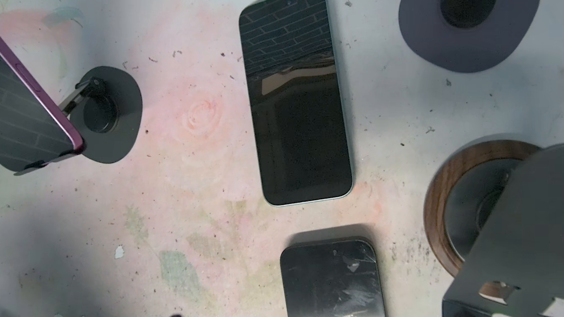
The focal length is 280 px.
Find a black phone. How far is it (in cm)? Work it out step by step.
Position in the image: (284, 26)
Opposite edges: (250, 101), (339, 89)
Size in pixels = √((339 - 250)² + (101 - 89)²) = 90 px
True size ≈ 7.0 cm
Depth = focal length · true size / size in pixels = 280 · 7.0 / 90 = 21.8 cm
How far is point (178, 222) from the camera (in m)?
0.243
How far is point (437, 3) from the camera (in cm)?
19.5
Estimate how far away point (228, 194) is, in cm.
23.2
